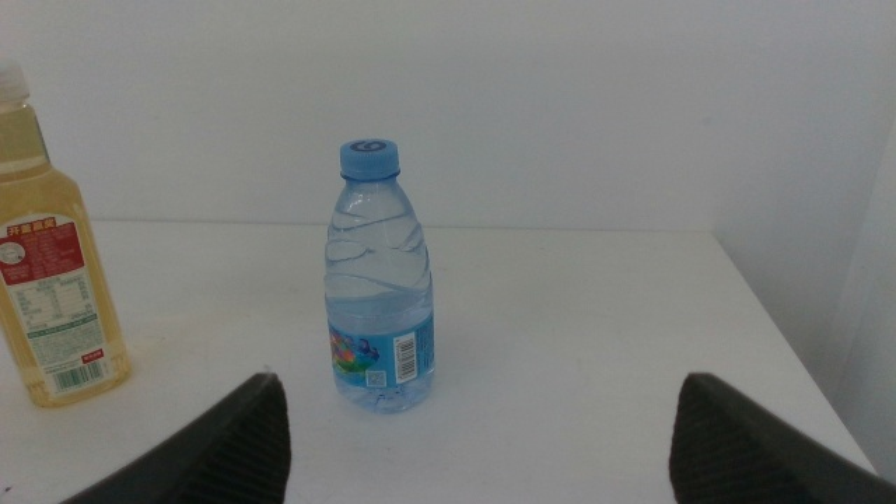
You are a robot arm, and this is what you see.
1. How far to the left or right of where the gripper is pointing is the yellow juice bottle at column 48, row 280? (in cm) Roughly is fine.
24 centimetres left.
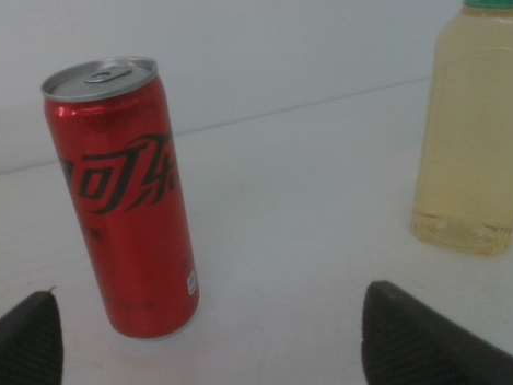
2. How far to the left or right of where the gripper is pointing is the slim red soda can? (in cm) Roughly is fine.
4 centimetres left.
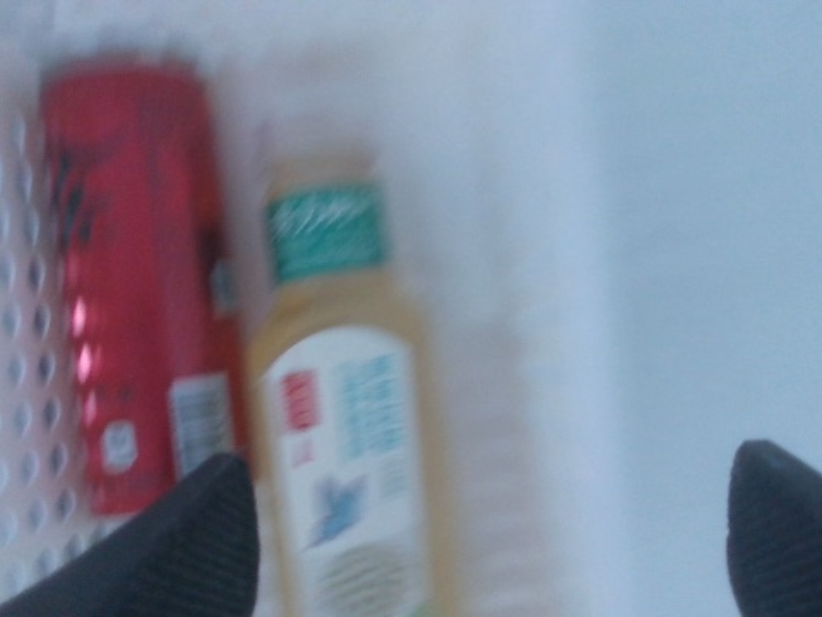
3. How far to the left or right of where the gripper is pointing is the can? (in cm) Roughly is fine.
11 centimetres left.
